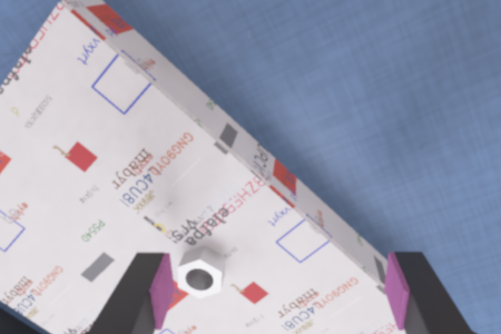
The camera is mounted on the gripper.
Quick one: fingertip distance to the surface at (x=499, y=62)?
About 104 mm
Does the end effector need a leftward or rightward shift to align with the nut?
Left
How far are the gripper fingertips from the book?
About 50 mm
To point the jaws dead-on at the surface at (x=205, y=287), how much should they move horizontally and vertically in the gripper's own frame?
28 mm left and 18 mm down
vertical offset of the surface at (x=359, y=74) from the tool axis in the gripper's frame?
58 mm up
